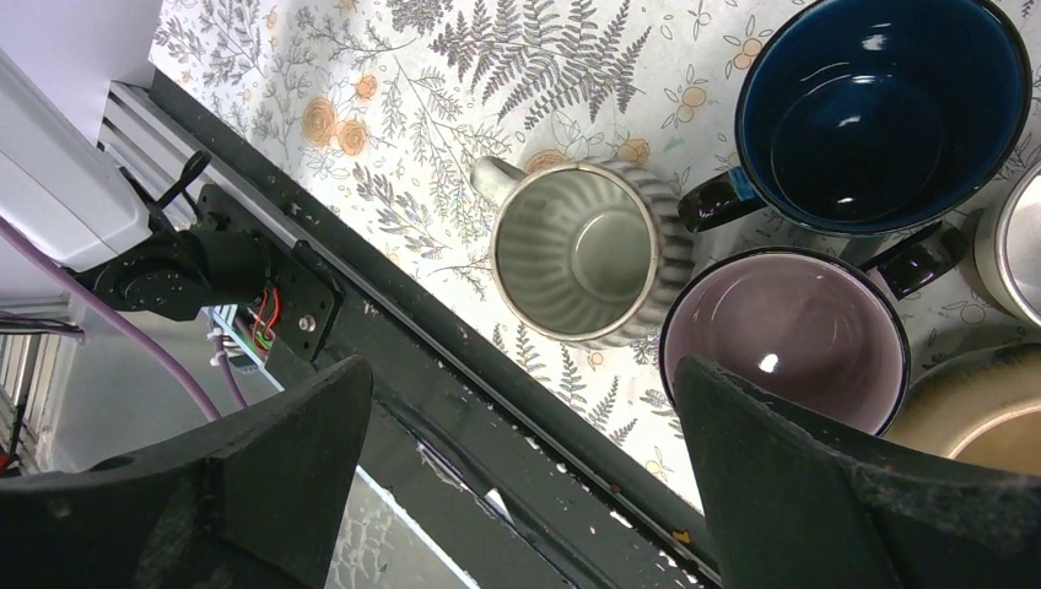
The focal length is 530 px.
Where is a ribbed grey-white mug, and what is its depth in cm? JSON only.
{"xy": [591, 238], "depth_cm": 32.5}
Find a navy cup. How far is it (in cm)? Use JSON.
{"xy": [883, 103], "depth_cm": 24.7}
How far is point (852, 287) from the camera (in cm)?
21.2
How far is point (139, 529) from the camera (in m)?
0.06
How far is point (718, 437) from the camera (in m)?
0.12
